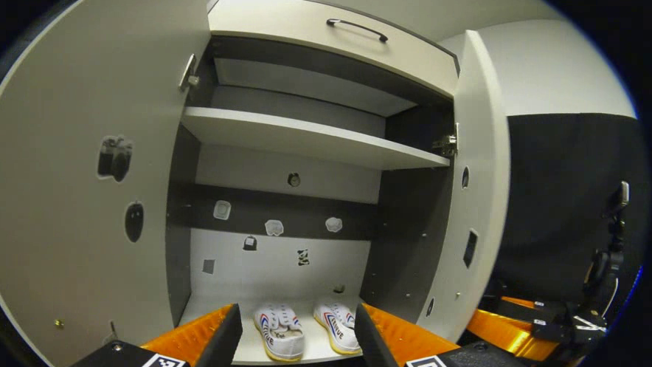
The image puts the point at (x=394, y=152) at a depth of 38.2 centimeters.
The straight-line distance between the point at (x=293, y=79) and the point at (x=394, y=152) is 27.7 centimeters.
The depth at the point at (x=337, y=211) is 60.1 centimeters.
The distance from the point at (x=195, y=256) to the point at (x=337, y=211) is 38.2 centimeters.
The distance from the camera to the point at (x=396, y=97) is 49.3 centimeters.
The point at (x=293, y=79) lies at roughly 46.1 centimeters from the camera.
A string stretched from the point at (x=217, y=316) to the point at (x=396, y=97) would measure 54.6 centimeters.
